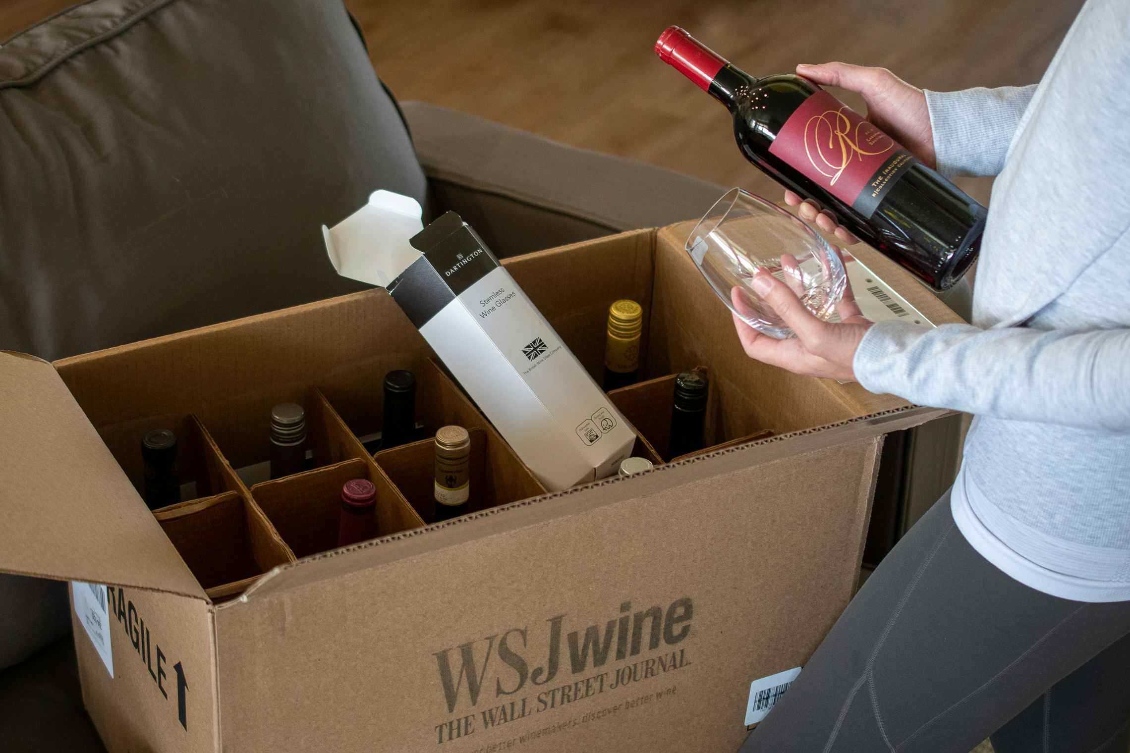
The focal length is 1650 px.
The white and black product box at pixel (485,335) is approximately 0.08 metres in width.
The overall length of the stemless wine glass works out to 0.13 metres.
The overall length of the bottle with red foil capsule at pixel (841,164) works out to 0.29 metres.
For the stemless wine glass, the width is 0.09 metres.
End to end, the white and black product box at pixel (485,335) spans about 0.28 metres.
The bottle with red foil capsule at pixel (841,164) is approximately 0.07 metres in width.
